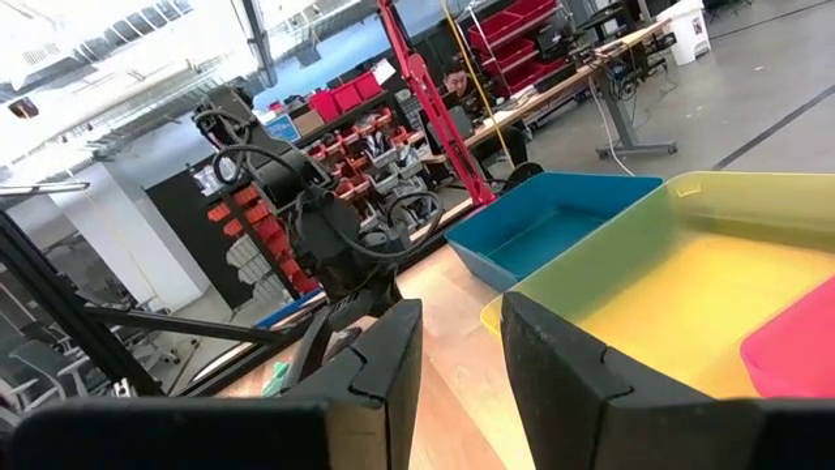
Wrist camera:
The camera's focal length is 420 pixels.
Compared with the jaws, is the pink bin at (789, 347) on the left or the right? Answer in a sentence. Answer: For the pink bin at (789, 347), it's right.
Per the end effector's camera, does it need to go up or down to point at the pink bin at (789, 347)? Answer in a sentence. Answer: Nudge it down.
